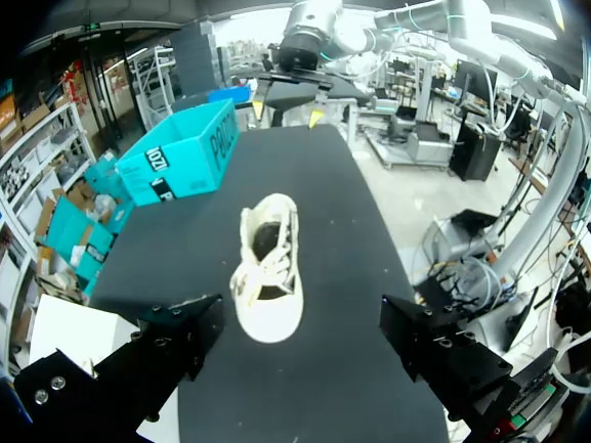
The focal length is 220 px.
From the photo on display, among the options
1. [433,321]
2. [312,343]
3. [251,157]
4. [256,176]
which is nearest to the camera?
[433,321]

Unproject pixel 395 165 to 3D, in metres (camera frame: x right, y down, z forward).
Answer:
(0.976, -0.553, 1.907)

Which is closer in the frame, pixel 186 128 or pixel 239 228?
pixel 239 228

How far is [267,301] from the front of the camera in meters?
0.26

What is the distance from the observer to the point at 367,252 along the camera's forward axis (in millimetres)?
371

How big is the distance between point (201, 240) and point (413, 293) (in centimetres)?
40.9

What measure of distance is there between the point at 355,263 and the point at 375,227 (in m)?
0.10

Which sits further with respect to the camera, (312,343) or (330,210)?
(330,210)

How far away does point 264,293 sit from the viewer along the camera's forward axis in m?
0.27

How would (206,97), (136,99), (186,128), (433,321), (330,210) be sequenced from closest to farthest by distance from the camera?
(433,321)
(330,210)
(186,128)
(206,97)
(136,99)

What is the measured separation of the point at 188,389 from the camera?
0.692 ft

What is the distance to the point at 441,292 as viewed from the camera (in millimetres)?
884

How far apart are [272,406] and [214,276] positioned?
0.23 m

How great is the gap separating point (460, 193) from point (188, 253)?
7.109 feet

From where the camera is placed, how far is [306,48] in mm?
278

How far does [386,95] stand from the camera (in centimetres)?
297.9

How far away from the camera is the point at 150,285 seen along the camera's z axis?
0.34 meters

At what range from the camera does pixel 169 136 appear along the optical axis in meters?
0.73

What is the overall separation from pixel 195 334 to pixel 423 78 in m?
2.37

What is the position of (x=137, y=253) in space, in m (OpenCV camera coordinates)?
(-0.360, 0.071, 0.394)

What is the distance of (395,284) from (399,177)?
67.89 inches

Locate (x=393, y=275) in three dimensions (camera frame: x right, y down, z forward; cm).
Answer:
(16.5, 9.1, 33.1)

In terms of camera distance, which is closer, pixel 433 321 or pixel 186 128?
pixel 433 321
